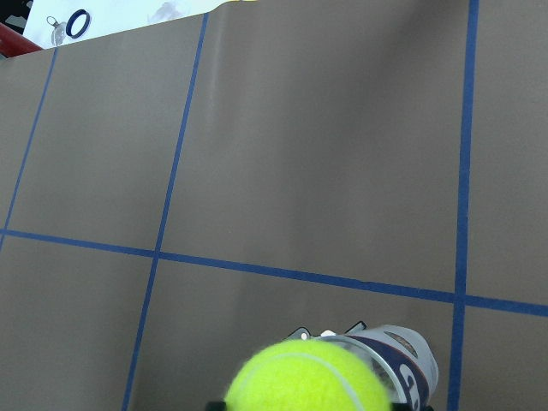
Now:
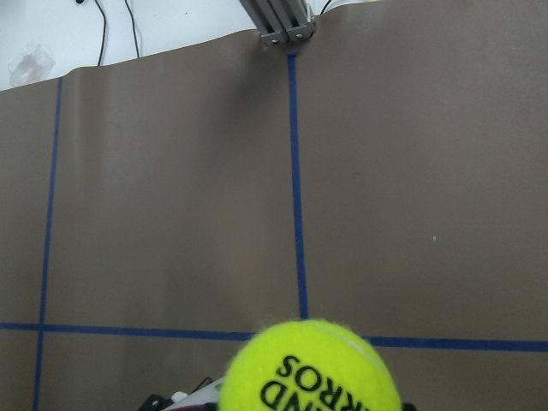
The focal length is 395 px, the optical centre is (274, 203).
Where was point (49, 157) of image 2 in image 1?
[184, 90]
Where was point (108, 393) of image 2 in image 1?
[218, 328]
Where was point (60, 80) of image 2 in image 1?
[205, 15]
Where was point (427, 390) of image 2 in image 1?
out of view
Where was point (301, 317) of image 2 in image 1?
[457, 273]
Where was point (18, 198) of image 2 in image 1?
[149, 127]
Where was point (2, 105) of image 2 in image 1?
[144, 40]
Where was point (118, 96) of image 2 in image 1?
[264, 32]
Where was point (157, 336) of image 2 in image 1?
[280, 276]
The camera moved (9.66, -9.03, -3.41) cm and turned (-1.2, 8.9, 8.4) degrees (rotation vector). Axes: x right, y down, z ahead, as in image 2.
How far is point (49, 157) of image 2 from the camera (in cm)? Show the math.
Same point in image 1: (184, 90)
Lens distortion: small
With the camera's turn undone = (184, 90) rotated by (1.2, -8.9, -8.4) degrees = (98, 95)
Parallax in y = 95 - 157 = -62 px
Pixels from centre = 95 - 203 = -108 px
Depth = (focal length * move down - pixels from centre * move ahead) / parallax = (395 * (-9.03) - (-108) * (-3.41)) / (-62) = (-3566.85 - 368.28) / (-62) = -3935.13 / (-62) = 63.5 cm
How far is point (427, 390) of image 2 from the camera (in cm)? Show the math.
Same point in image 1: out of view, so can't triangulate
Depth: about 39.7 cm
